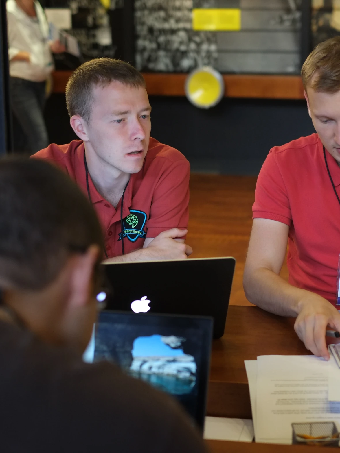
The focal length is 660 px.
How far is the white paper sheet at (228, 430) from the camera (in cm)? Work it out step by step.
Edge pixels: (204, 427), (253, 431)
Real span ≈ 9.3 cm
Apparent span = √((253 - 204)² + (431 - 427)²) = 49 px
Distance from the camera = focal length · real span / apparent span = 660 · 9.3 / 49 = 125.3 cm
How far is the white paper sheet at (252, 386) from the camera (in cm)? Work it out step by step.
Edge pixels: (253, 359), (253, 421)
Real span ≈ 12.2 cm
Apparent span = 421 - 359 = 62 px
Distance from the camera = focal length · real span / apparent span = 660 · 12.2 / 62 = 129.9 cm
